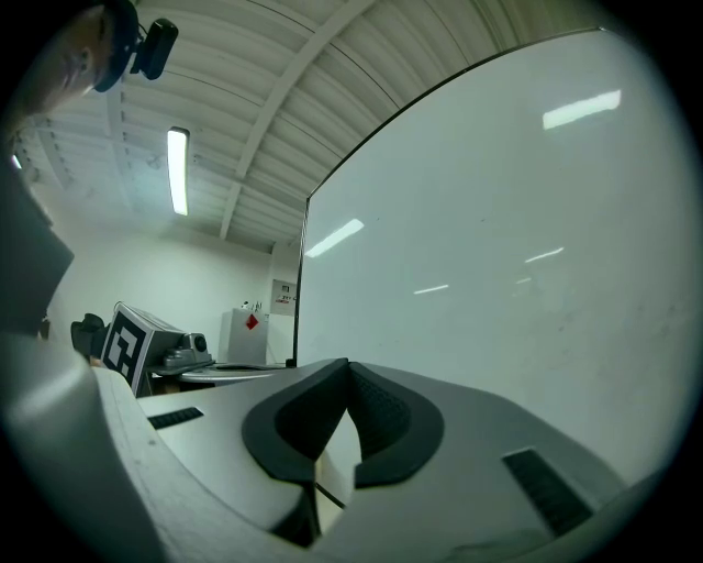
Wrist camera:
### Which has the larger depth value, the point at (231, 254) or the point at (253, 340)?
The point at (231, 254).

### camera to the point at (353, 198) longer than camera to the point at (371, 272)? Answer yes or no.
Yes.

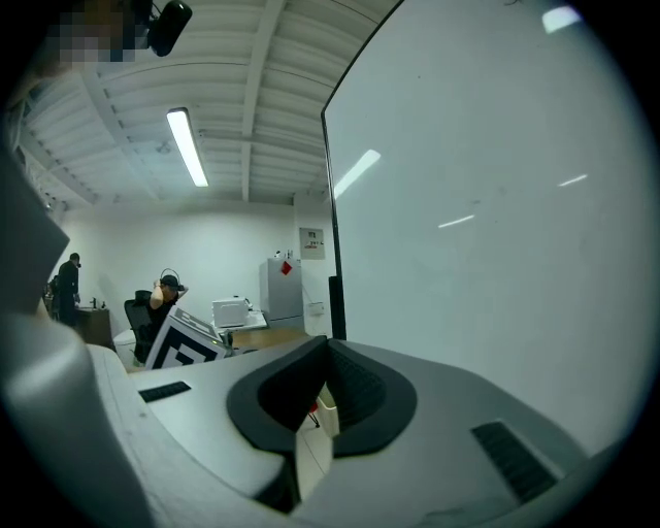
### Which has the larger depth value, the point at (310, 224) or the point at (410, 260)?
The point at (310, 224).

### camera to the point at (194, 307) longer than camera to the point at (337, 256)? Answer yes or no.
Yes.

